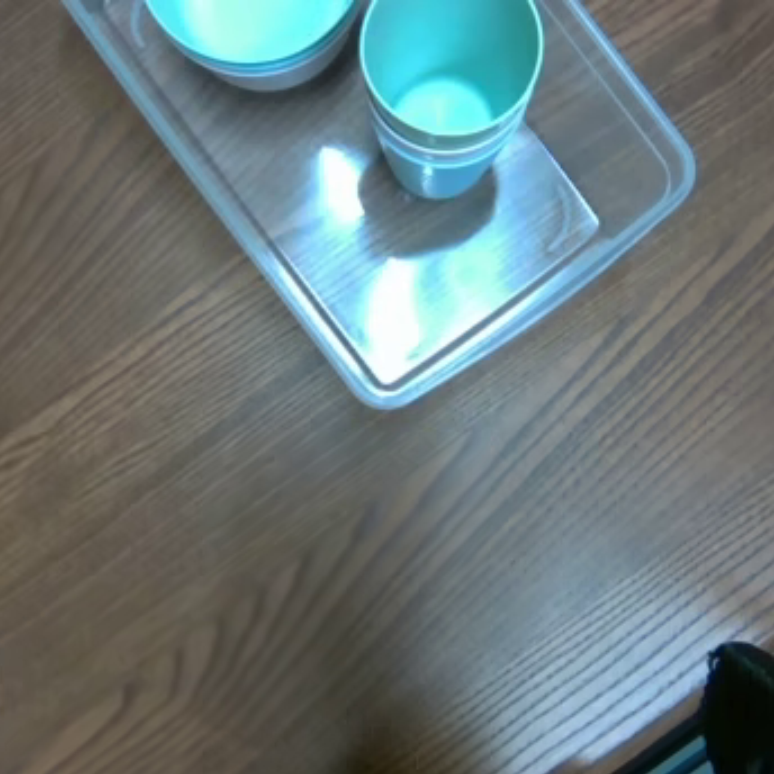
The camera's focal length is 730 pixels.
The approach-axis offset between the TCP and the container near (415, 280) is 343 mm.
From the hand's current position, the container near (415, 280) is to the right.
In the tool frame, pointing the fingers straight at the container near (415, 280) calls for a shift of 38 mm right and 49 mm down.
